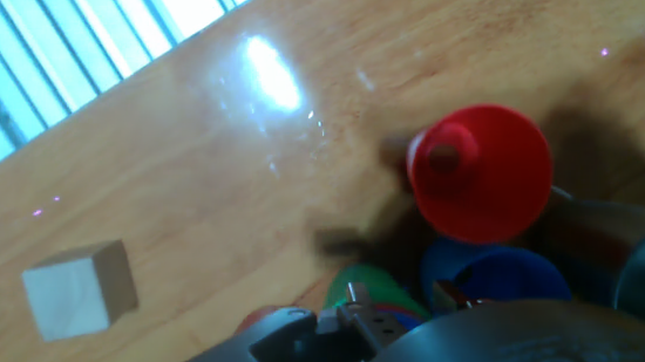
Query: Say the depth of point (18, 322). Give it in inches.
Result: 15.6 in
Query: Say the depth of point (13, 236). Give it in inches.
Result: 15.3 in
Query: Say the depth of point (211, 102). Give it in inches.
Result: 14.9 in
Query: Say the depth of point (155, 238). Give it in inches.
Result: 15.3 in
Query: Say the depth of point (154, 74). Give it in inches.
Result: 14.8 in
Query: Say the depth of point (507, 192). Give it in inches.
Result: 13.2 in
